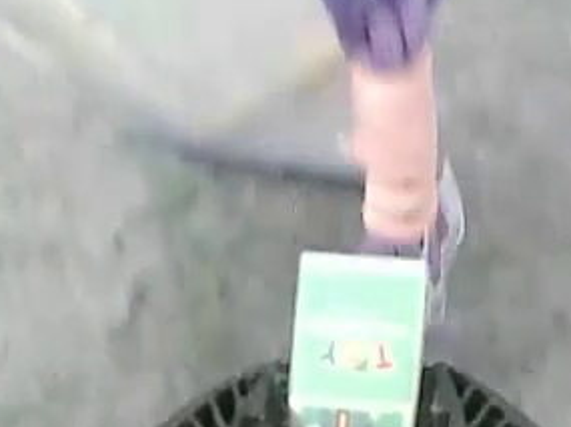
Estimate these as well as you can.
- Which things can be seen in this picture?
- Green box, pink and purple object, black ribbed gripper fingers
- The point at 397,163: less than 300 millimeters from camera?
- yes
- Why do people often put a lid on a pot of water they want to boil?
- The lid traps heat, so the water boils sooner.
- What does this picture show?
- A blurry view of black ribbed gripper fingers at a light green box with letters on it, with a pink and purple object beyond it against a grey surface.
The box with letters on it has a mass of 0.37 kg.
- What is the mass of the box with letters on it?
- 0.37 kg
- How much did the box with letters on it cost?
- The photo doesn't show its price, so I can't tell.
